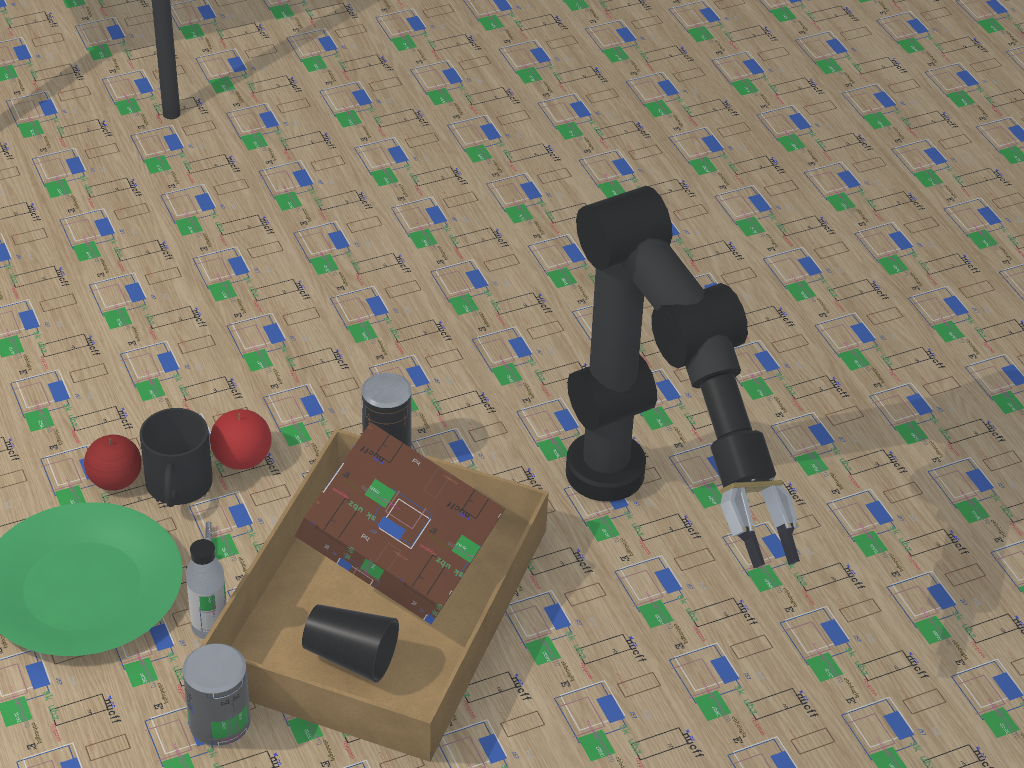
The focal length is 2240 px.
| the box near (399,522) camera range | 2.75 metres |
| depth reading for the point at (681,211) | 3.42 metres |
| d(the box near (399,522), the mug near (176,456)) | 0.34 metres |
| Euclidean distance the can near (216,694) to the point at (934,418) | 1.11 metres |
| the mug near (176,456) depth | 2.89 metres |
